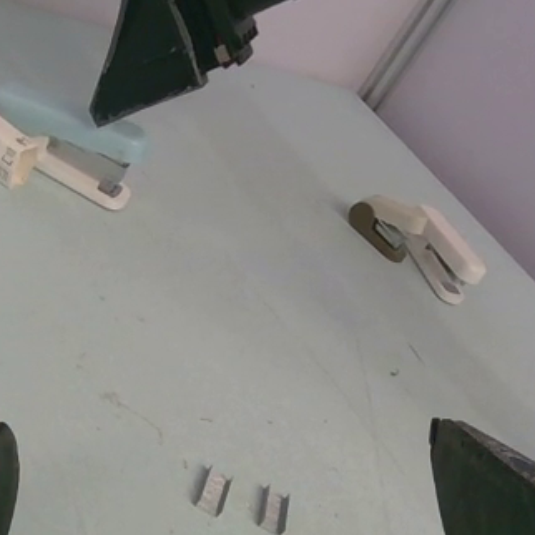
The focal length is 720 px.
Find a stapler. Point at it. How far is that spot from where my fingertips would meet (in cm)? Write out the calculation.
Where the fingertips would meet: at (223, 440), depth ≈ 14.9 cm
Stapler: at (406, 228), depth ≈ 64.0 cm
Ahead = object depth - fingertip depth = 64.0 - 14.9 = 49.1 cm
Right of the fingertips ≈ 15.8 cm
Down from the fingertips ≈ -13.1 cm
Straight-line distance = √(ahead² + right² + down²) = √(49.1² + 15.8² + (-13.1)²) = 53.2 cm
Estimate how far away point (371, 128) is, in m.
0.891
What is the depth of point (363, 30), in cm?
89.1
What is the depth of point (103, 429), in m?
0.356
